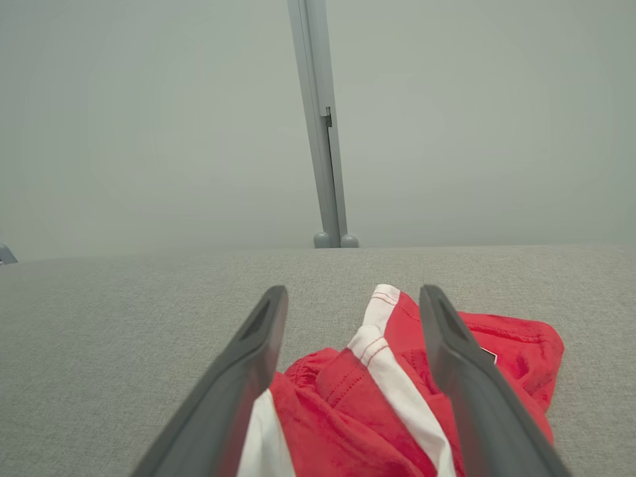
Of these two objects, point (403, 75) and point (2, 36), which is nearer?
point (403, 75)

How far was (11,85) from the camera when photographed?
753 millimetres

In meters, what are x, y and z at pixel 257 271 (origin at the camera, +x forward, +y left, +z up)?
(0.396, 0.072, -0.041)

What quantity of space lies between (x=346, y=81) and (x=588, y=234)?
0.558 metres

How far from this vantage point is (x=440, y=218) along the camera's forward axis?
66.9 centimetres

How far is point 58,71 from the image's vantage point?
0.717 meters

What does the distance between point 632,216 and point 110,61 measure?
1052 millimetres

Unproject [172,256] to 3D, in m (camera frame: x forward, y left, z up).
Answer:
(0.489, 0.208, -0.027)

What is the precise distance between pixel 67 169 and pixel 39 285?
0.491 m

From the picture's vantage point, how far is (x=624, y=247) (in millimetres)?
358

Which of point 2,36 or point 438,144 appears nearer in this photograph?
point 438,144

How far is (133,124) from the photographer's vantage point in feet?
2.418

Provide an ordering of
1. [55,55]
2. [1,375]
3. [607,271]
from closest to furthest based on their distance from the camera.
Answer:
[1,375], [607,271], [55,55]

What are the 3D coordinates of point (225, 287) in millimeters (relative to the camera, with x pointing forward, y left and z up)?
(370, 102, -55)

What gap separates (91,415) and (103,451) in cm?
3.7

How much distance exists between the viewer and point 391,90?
58.1 centimetres

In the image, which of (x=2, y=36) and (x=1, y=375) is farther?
(x=2, y=36)

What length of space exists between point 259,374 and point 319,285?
26.8 centimetres

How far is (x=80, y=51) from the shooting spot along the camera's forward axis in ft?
2.257

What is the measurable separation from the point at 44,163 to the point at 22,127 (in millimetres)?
84

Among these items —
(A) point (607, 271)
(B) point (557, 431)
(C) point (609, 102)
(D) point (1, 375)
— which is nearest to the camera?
(B) point (557, 431)

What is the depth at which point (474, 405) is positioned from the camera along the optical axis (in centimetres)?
6.3

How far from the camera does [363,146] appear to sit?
63.9 cm
